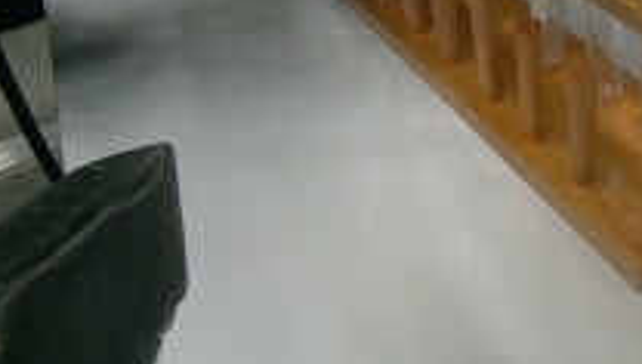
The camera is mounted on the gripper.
> What's the distance to the wooden rack at [622, 88] from the camera position?
(a) 506 mm
(b) 142 mm
(c) 268 mm
(c) 268 mm
> Can you tell if pixel [66, 28] is closer to the camera than pixel [603, 218]?
(a) Yes
(b) No
(b) No
> I'd like to know which is nearer the camera: pixel [235, 44] or pixel [140, 254].
(a) pixel [140, 254]
(b) pixel [235, 44]
(a) pixel [140, 254]
> Is pixel [492, 319] nearer than 100 mm to the camera or not?
(a) Yes
(b) No
(b) No
> Looking at this photo, what's the depth of pixel [563, 214]?
(a) 255 mm
(b) 101 mm
(c) 64 mm
(d) 160 mm
(a) 255 mm
> Estimate depth: pixel [325, 350].
(a) 139 mm
(b) 453 mm
(c) 251 mm
(d) 77 mm
(c) 251 mm
